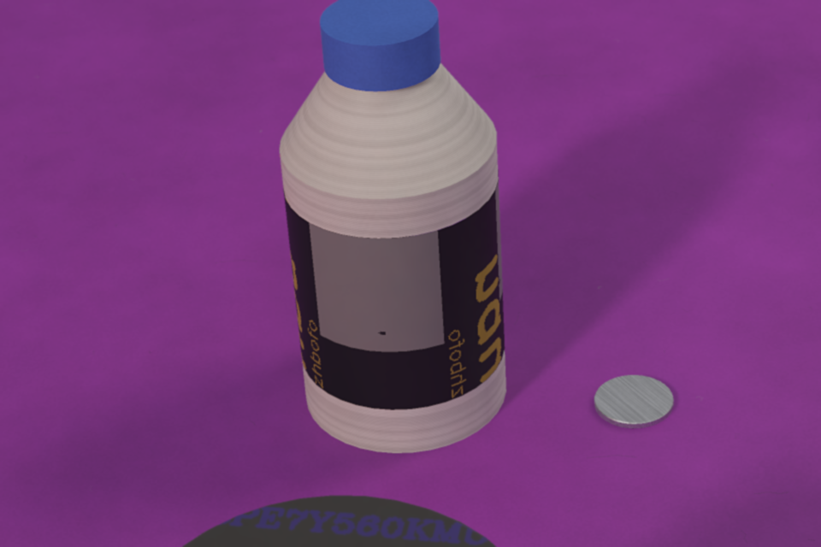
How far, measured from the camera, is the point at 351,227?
524 millimetres

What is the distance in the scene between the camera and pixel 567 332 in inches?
23.81

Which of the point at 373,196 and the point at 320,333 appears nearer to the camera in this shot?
the point at 373,196

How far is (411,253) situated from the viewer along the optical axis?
1.728ft

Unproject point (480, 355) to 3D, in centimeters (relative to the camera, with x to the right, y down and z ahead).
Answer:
(1.9, 2.2, 55.7)

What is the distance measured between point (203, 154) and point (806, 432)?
0.242 meters

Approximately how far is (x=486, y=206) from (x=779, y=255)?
0.441 feet

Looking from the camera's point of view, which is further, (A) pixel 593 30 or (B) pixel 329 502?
(A) pixel 593 30

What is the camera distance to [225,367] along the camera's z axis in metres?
0.600

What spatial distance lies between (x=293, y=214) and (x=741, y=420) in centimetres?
13.7

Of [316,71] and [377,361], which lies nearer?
[377,361]

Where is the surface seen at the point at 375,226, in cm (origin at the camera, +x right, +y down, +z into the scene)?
(-0.9, -1.2, 52.2)

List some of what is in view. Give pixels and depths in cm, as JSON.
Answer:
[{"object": "bottle", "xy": [394, 236], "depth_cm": 52.3}]

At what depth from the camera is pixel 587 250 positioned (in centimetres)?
64.0

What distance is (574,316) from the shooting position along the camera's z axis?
2.005ft

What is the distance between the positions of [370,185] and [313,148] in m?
0.019

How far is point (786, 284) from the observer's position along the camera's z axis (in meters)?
0.619

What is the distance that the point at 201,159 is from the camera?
69.8 cm
